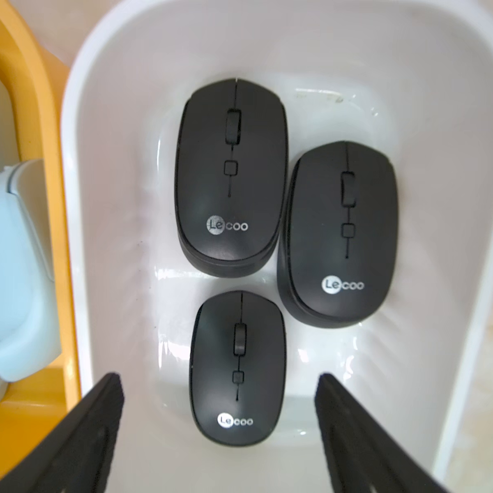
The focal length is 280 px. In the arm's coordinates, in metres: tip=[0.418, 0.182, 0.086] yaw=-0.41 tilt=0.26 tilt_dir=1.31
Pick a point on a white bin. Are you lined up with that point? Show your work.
White bin: pixel (107, 171)
Where the gripper would land: (225, 306)
Gap right in the picture ≈ -0.053 m
Gap up in the picture ≈ 0.070 m
Picture right, in the arm's axes = (cos(yaw), sin(yaw)) = (cos(-0.41), sin(-0.41)) = (0.917, -0.399)
Picture up, in the arm's axes = (-sin(yaw), cos(yaw)) = (0.399, 0.917)
Move = gap right · picture right + gap up · picture up = -0.053 · (0.917, -0.399) + 0.070 · (0.399, 0.917) = (-0.021, 0.085) m
Goal = tip + move = (0.418, 0.182) + (-0.021, 0.085) = (0.397, 0.267) m
Distance to move = √((-0.021)² + 0.085²) = 0.088 m
Lined up (within 0.02 m)? 0.088 ≥ 0.02, so no
